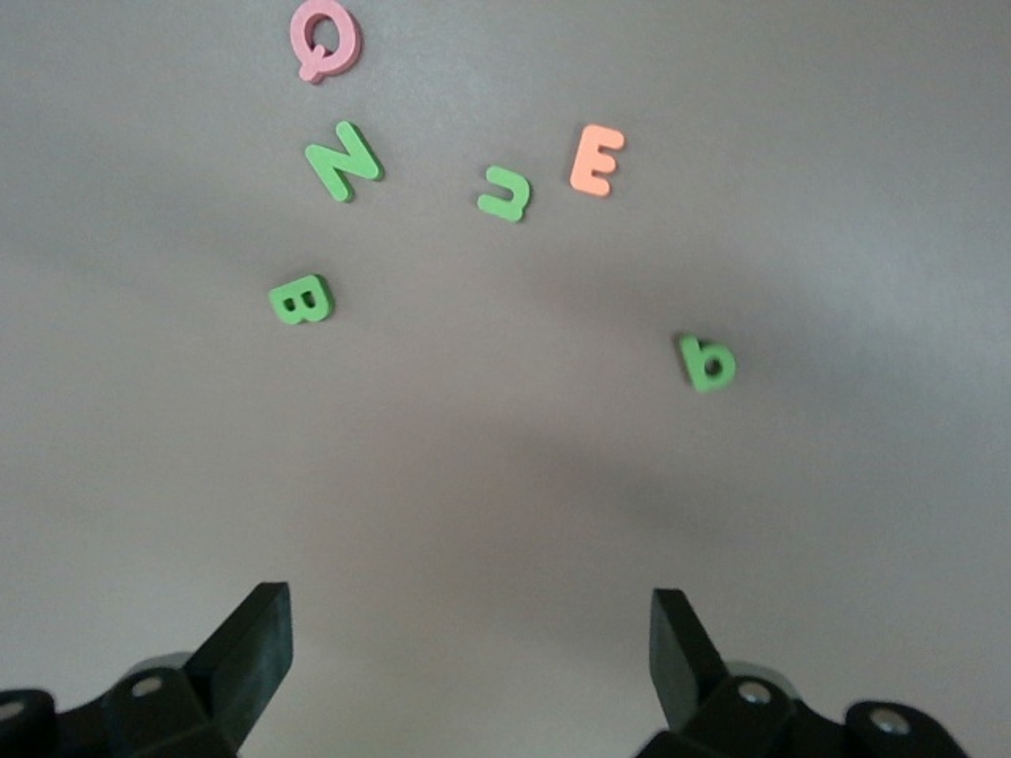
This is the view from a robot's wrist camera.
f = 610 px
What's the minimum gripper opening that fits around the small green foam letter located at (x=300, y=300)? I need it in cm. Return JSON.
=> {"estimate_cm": 2.4}
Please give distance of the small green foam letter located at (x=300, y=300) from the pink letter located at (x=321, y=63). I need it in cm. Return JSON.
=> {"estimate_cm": 12.4}
